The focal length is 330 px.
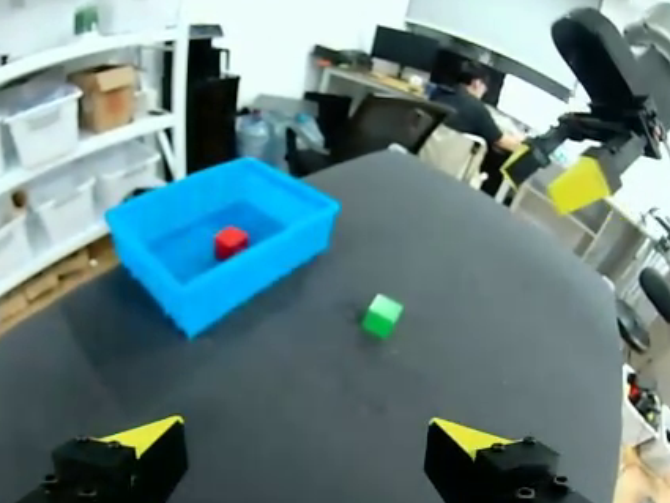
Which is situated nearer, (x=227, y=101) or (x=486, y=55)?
(x=227, y=101)

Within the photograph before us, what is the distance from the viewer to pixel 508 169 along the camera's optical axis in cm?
25.9

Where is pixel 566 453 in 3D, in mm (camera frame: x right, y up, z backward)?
(282, -219, -266)

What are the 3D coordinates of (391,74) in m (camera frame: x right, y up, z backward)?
(0.569, 1.720, -2.873)

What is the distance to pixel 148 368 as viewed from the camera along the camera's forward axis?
0.824ft

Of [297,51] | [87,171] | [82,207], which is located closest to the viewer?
[82,207]

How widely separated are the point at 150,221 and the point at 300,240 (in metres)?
0.18

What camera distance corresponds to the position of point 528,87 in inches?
90.39

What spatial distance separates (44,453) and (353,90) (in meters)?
3.19

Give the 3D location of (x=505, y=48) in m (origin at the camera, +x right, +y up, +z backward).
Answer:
(1.551, 1.889, -2.311)

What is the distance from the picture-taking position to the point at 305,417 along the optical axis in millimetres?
255

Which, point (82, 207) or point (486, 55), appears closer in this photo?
point (82, 207)

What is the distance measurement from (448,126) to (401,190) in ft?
4.35

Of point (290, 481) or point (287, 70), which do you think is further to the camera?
point (287, 70)

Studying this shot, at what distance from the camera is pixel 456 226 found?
0.60 meters

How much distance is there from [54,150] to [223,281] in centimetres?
111.9

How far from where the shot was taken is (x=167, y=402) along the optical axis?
0.23 meters

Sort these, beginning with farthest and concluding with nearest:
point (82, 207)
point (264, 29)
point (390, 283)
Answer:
1. point (264, 29)
2. point (82, 207)
3. point (390, 283)

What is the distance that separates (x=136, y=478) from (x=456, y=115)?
1988 mm

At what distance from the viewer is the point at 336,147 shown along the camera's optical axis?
1.20m

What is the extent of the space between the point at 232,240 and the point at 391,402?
0.24 metres

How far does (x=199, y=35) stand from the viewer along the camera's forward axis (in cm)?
137.5

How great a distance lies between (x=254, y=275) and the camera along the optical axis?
1.083ft
